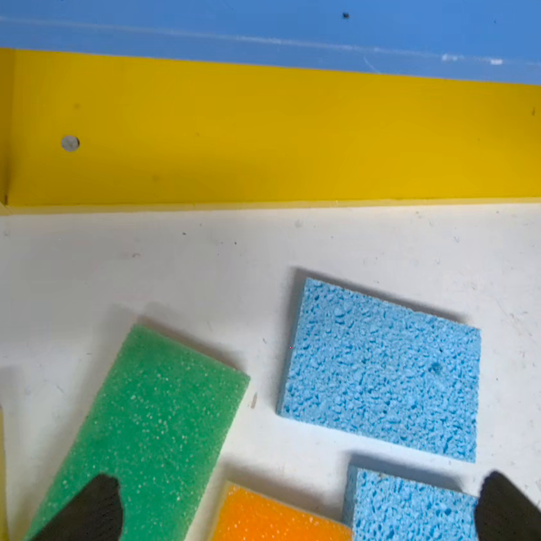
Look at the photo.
Input: If someone at the camera is told to take the rightmost of the two, which do they pick, the green-topped sponge located at (154, 429) or the blue sponge located at (381, 378)?
Output: the blue sponge
Input: To give the green-topped sponge located at (154, 429) more sideways clearance from the blue sponge located at (381, 378), which way should the green-topped sponge located at (154, 429) be slid in the image, right or left?
Output: left
